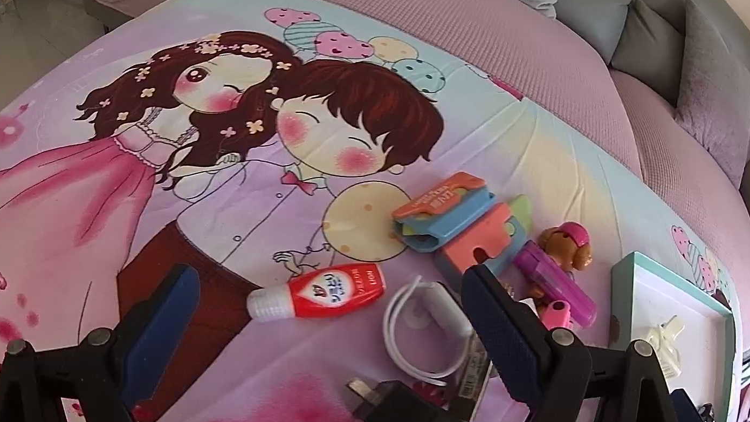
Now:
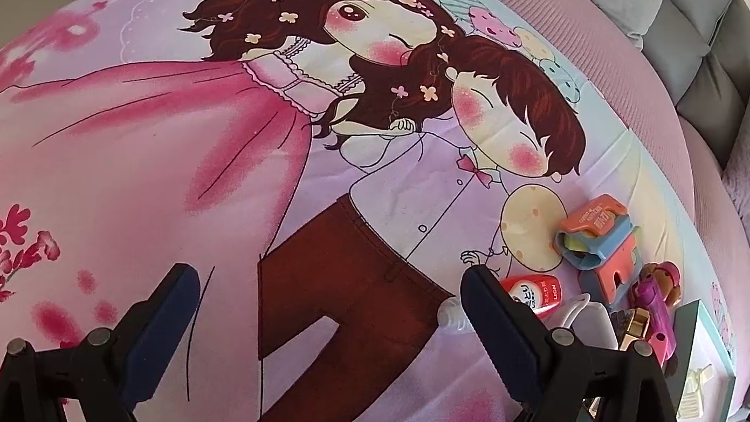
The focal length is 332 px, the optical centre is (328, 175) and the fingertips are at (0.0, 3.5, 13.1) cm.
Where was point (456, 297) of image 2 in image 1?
[264, 289]
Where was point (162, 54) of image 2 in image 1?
[63, 141]
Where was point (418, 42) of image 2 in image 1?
[249, 85]
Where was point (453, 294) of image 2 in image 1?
[262, 287]
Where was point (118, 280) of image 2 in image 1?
[39, 296]
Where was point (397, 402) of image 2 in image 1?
[219, 379]
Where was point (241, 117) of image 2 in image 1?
[108, 178]
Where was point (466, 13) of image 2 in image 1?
[312, 41]
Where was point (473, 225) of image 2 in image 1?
[290, 229]
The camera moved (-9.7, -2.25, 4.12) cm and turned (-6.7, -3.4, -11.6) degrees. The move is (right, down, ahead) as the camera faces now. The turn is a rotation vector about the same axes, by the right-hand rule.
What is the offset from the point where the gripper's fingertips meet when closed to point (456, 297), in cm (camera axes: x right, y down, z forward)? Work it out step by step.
In image 1: (264, 289)
Lens distortion: too large to triangulate
Estimated depth ~ 13.9 cm
Right of the camera ~ 6.0 cm
Down from the camera ~ 5.7 cm
Offset = (right, down, depth) - fingertips = (6.0, 5.7, 13.9) - (0.0, 3.5, 13.1) = (6.0, 2.2, 0.8) cm
Would closing now pinch that exact spot? no
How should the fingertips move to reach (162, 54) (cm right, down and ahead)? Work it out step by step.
In image 1: (63, 141)
Lens distortion: too large to triangulate
Estimated depth ~ 17.9 cm
Right of the camera ~ -10.4 cm
Down from the camera ~ -7.6 cm
Offset = (right, down, depth) - fingertips = (-10.4, -7.6, 17.9) - (0.0, 3.5, 13.1) = (-10.4, -11.1, 4.8) cm
Would closing now pinch that exact spot? no
